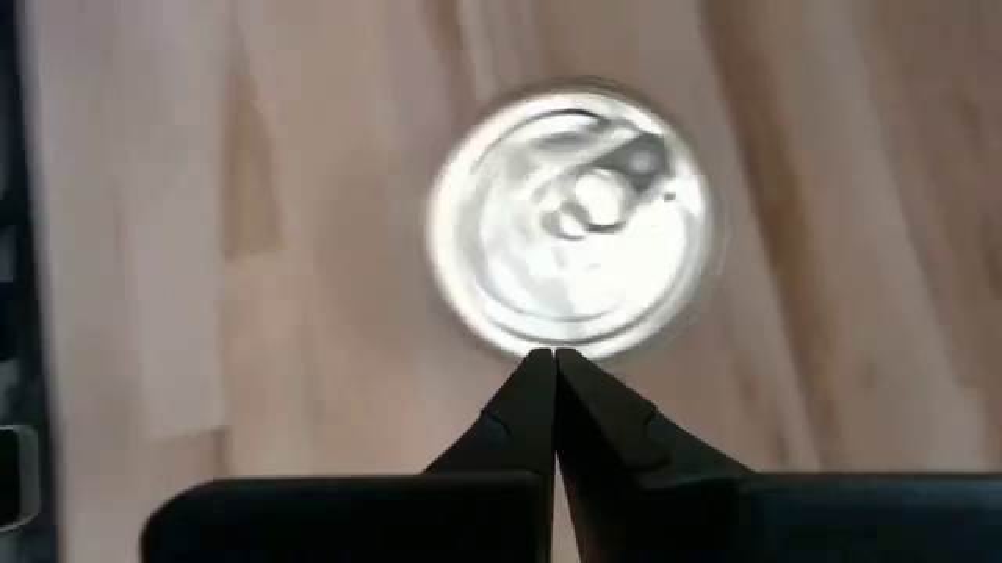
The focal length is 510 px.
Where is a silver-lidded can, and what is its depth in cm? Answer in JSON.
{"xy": [575, 221], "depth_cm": 18.0}
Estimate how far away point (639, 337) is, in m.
0.175
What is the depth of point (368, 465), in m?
0.197
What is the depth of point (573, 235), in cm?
18.0
